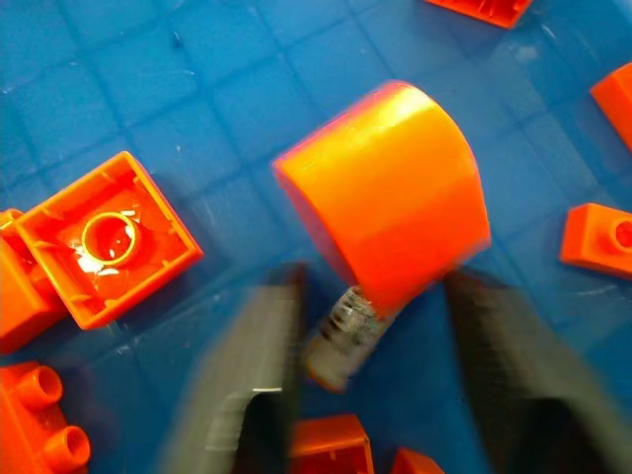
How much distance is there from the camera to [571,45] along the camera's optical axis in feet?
0.439

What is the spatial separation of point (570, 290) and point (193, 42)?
14.5 cm

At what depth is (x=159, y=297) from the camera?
0.112 m

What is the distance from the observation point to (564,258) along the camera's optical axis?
11.8 centimetres

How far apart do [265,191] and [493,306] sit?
0.073m

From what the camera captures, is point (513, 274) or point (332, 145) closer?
point (332, 145)

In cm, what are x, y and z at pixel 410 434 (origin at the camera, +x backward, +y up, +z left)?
(-10.4, -5.3, -2.7)

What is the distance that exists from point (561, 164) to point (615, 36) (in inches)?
2.11

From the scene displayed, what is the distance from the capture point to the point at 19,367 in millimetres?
96

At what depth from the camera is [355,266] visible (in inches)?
2.93

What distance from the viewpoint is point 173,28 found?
13.1 centimetres

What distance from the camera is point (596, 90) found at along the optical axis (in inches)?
5.05

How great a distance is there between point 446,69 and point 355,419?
0.113 m

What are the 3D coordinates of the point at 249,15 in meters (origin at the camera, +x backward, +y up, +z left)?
(-0.132, 0.076, 0.021)

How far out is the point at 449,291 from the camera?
93 mm

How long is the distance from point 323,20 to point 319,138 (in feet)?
0.243

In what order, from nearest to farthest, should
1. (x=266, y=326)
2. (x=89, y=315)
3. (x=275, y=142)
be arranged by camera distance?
(x=266, y=326)
(x=89, y=315)
(x=275, y=142)

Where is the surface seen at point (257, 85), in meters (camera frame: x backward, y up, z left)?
(-0.128, 0.050, 0.018)

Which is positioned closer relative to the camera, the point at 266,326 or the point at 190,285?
the point at 266,326

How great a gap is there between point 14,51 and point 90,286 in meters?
0.088

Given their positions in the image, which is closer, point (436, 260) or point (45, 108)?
point (436, 260)

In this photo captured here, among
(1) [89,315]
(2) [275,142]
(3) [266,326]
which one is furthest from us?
(2) [275,142]

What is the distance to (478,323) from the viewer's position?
0.249 feet
